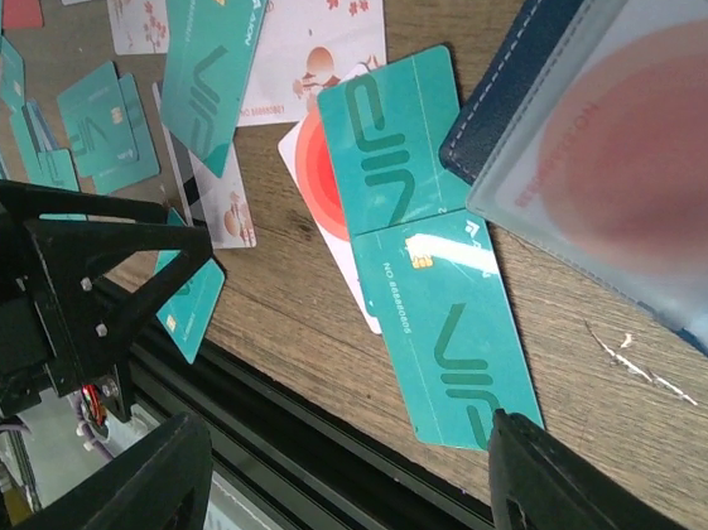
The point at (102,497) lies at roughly 0.061 metres from the camera.
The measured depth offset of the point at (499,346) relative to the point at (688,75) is 0.066 metres.
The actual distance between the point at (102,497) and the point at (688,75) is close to 0.119 metres.
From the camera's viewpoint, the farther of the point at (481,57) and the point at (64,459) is the point at (64,459).
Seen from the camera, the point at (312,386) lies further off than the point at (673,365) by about 0.103 metres.
